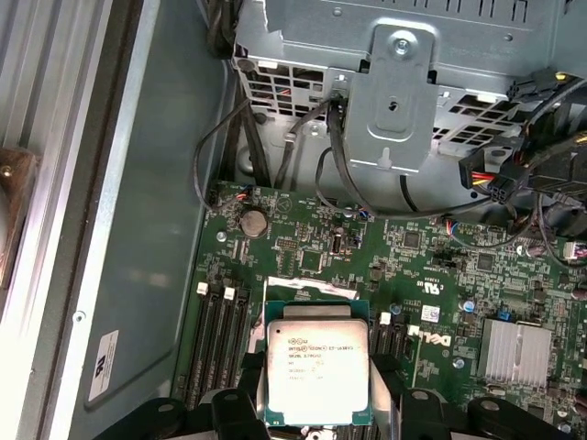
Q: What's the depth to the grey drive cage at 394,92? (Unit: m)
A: around 0.206 metres
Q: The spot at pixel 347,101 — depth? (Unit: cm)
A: around 22.5 centimetres
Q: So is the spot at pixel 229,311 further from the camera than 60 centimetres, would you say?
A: no
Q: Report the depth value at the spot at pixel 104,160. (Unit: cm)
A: around 13.8 centimetres
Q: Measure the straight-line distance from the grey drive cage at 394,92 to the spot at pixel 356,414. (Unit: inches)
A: around 6.6 inches
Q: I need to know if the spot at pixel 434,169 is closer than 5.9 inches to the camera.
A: no
